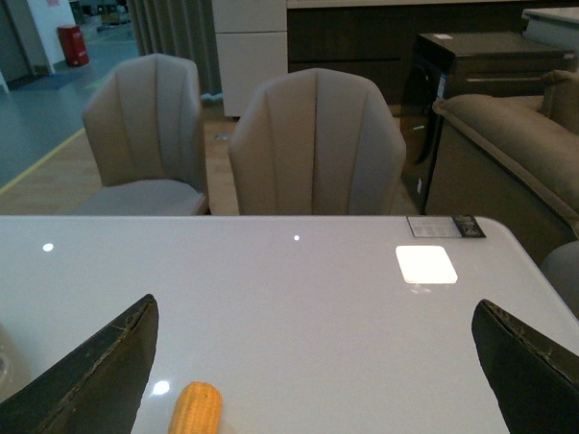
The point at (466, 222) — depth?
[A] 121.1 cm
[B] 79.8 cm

[B] 79.8 cm

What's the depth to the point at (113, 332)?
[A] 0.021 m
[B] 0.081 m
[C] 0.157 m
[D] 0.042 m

[B] 0.081 m

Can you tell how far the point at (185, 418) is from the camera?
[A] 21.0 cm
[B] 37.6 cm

[B] 37.6 cm

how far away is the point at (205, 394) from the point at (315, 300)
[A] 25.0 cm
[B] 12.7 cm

[A] 25.0 cm

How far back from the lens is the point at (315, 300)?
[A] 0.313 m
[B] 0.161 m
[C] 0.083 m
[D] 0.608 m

[D] 0.608 m

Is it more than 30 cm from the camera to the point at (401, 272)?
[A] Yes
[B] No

[A] Yes

